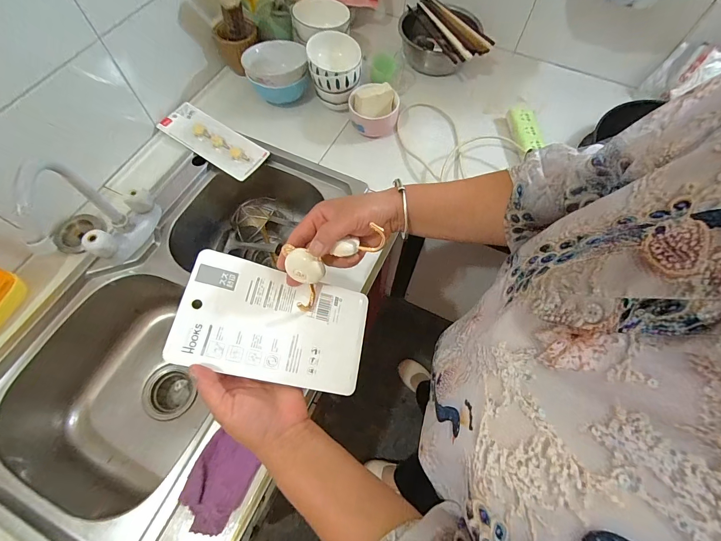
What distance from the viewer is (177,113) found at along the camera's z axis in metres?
0.79

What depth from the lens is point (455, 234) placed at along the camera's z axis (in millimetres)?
401

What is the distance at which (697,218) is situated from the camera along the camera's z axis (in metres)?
0.18

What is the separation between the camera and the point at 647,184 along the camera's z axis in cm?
23.0

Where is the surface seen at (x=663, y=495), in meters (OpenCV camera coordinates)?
(0.126, 0.094, 0.143)

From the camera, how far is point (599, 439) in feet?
0.55

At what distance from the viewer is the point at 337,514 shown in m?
0.29

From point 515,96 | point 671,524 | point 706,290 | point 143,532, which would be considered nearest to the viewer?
point 671,524

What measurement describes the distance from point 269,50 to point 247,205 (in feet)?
1.16

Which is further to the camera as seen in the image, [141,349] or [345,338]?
[141,349]

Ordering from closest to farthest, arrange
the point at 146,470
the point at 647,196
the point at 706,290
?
the point at 706,290 < the point at 647,196 < the point at 146,470

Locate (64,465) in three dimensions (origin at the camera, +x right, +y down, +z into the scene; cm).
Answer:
(-51.7, 34.1, 60.4)

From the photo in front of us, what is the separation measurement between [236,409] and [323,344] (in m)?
0.11

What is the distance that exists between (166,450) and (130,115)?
2.328ft

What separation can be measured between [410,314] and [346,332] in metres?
0.91

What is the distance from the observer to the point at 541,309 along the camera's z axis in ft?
0.79

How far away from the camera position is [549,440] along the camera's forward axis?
0.629 feet

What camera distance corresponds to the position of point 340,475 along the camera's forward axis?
0.32 metres

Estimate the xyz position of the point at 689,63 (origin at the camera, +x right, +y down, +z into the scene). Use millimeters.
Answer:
(713, -450, 750)

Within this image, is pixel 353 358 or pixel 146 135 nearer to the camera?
pixel 353 358

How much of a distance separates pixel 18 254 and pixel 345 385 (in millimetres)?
660

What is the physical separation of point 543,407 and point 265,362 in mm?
264
